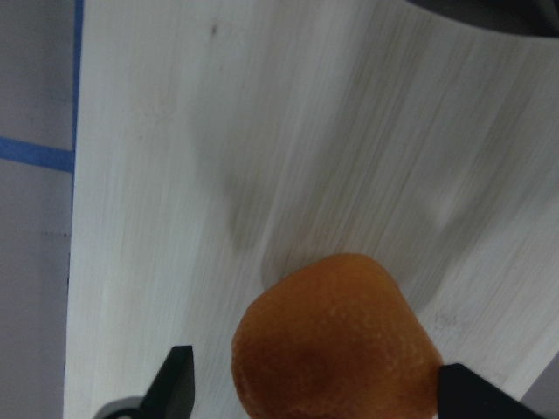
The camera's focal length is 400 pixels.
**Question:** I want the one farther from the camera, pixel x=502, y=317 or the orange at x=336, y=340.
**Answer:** pixel x=502, y=317

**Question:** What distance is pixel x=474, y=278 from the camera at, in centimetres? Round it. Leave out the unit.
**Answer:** 18

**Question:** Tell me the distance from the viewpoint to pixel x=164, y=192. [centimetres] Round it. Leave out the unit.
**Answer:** 16

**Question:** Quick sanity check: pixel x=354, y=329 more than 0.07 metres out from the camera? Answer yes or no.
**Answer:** yes

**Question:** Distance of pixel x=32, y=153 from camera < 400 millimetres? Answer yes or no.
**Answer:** yes

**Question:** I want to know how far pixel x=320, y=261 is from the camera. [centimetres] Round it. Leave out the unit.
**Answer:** 17

